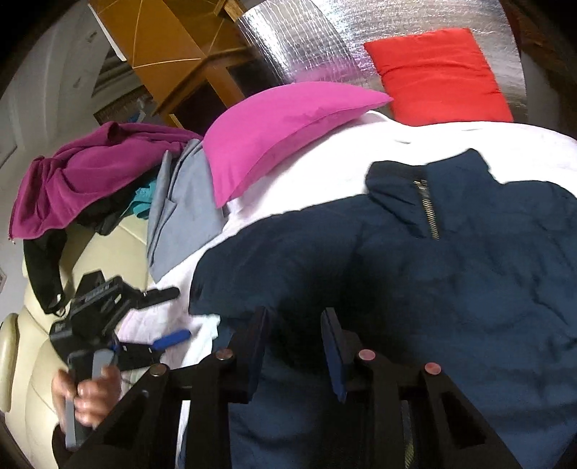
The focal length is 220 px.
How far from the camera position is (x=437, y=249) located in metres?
0.18

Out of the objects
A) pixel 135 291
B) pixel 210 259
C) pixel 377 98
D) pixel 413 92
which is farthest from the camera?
pixel 413 92

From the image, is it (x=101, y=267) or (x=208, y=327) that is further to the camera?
(x=101, y=267)

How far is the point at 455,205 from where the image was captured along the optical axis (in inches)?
7.36

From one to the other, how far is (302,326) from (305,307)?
0.02 metres

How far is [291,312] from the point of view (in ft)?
0.57

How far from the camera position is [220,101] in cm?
65.2

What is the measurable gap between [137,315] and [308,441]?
527 mm

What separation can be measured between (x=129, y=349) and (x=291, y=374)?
20.7 centimetres

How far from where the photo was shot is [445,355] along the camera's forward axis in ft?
0.41

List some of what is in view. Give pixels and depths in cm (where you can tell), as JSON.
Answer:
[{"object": "purple garment", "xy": [83, 170]}, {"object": "jacket", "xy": [415, 281], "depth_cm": 17.8}]

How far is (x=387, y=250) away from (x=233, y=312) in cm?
16.5

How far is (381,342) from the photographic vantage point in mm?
156

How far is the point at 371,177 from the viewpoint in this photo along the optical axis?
0.860 feet

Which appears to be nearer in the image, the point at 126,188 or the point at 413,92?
the point at 413,92

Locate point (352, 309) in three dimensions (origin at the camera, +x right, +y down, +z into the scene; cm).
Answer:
(5.4, 5.1, 19.1)

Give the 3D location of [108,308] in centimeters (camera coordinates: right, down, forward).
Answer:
(-18.7, 5.7, 16.2)

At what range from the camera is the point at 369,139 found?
1.238 feet
